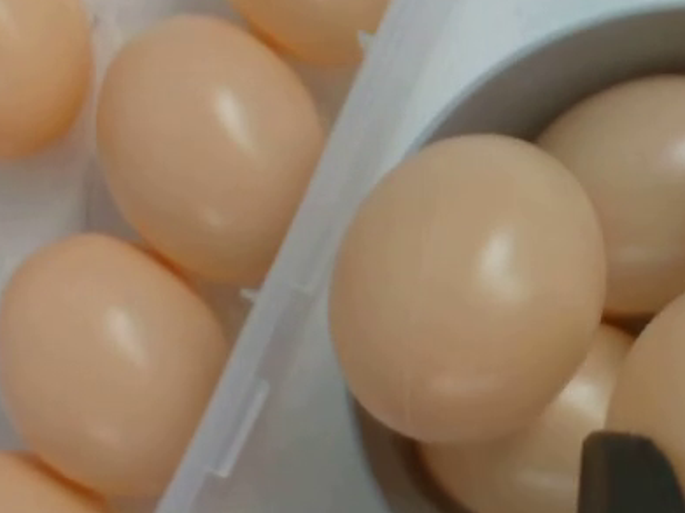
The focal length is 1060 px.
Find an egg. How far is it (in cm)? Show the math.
Position in the image: (470, 272)
Edges: (466, 137), (466, 440)
Apparent size = 440 - 137 = 303 px
True size ~ 4.9 cm
Distance = focal length * true size / apparent size = 1060 * 4.9 / 303 = 17.1 cm
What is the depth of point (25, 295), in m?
0.210
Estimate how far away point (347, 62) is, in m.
0.229
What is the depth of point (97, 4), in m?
0.254
